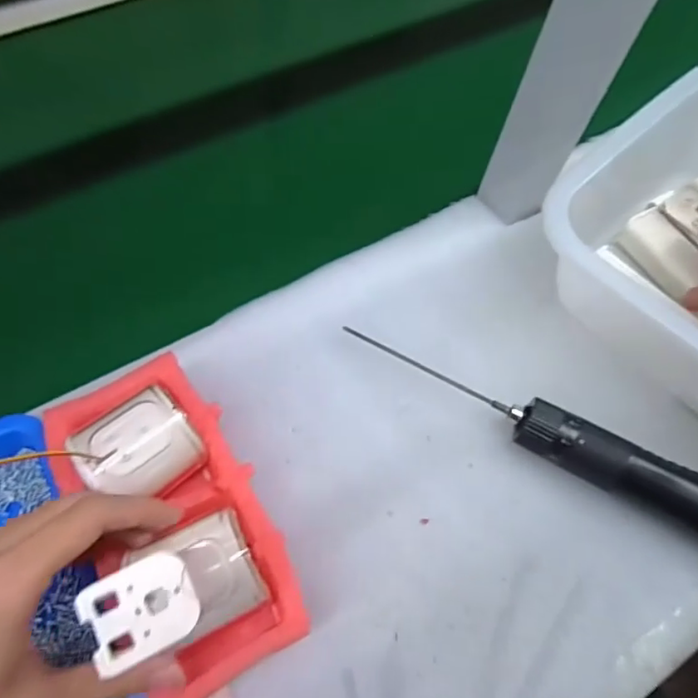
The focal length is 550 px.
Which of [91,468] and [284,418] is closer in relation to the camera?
[91,468]

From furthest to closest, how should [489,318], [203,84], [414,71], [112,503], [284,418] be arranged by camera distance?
[203,84] > [414,71] > [489,318] > [284,418] > [112,503]

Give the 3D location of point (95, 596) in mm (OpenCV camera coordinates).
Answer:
(-78, 76, 166)

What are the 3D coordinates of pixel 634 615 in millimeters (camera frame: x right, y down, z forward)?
(168, 157, 332)

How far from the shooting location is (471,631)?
1.061 ft

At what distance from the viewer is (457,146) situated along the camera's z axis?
68.0 cm

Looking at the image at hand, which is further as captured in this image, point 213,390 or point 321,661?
point 213,390

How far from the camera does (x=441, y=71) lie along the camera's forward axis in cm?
63.9

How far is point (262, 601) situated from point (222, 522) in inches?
1.71

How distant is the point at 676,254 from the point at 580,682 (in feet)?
1.006

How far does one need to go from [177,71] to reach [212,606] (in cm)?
71.0

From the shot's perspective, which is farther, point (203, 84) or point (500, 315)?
point (203, 84)

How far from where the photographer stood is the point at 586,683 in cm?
31.4

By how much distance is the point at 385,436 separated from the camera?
37.4 cm

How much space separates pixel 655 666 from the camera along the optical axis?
322 mm

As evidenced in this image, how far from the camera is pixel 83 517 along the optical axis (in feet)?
0.763

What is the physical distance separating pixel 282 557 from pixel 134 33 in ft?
2.186

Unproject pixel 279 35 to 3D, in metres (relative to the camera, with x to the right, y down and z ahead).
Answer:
(-0.093, -0.417, 0.723)

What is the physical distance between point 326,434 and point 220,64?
1.977ft

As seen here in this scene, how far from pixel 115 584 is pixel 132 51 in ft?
2.356

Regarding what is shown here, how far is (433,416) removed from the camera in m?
0.379

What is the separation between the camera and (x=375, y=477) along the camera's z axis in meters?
0.361

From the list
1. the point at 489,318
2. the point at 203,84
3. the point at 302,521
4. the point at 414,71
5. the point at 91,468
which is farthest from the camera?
the point at 203,84
